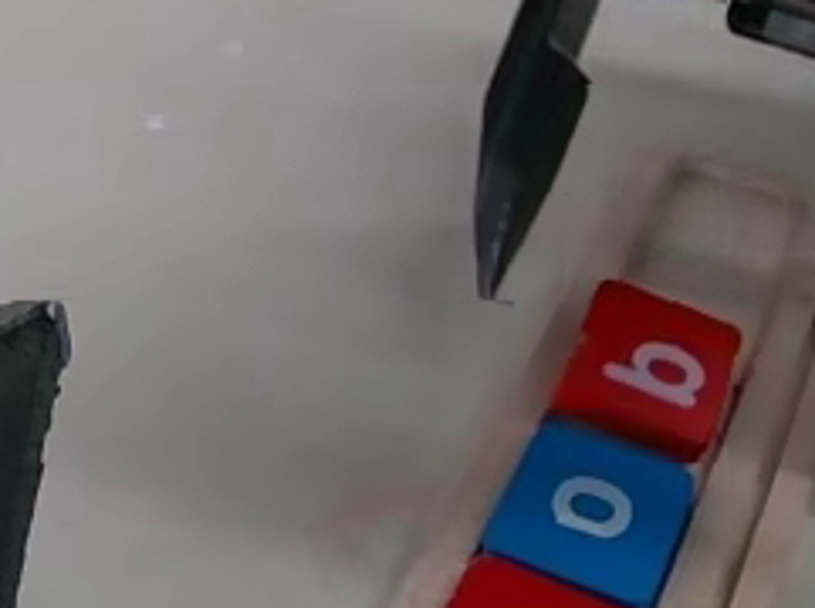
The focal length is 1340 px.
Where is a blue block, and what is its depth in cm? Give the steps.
Pixel: (593, 508)
Endpoints: (510, 478), (677, 545)
Size in the image = √((677 - 510)² + (545 - 478)²) = 180 px
Physical size ≈ 3.1 cm
Depth = focal length · physical size / size in the image = 1340 · 3.1 / 180 = 23.1 cm
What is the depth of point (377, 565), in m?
0.23
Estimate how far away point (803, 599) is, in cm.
22.8
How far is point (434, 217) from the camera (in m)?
0.29
